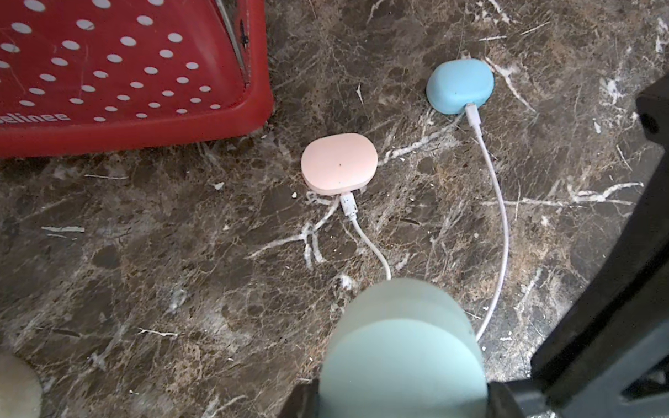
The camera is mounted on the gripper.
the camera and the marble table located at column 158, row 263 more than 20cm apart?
yes

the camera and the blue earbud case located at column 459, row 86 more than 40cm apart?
no

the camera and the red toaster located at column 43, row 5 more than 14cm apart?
yes

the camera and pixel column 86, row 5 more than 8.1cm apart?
yes

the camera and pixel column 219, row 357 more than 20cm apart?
yes

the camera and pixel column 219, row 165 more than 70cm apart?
no

